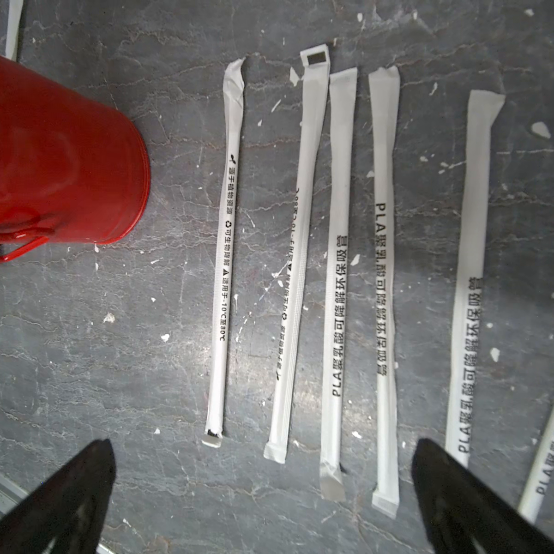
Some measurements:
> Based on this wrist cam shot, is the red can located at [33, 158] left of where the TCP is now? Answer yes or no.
Yes
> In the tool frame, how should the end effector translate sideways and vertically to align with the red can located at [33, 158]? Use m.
Shift 0.110m left and 0.070m up.
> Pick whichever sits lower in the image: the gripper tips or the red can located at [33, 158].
The gripper tips are lower in the image.
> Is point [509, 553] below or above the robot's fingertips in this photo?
Point [509, 553] appears below the robot's fingertips in the photo.
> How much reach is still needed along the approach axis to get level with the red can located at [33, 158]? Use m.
Around 0.087m forward.
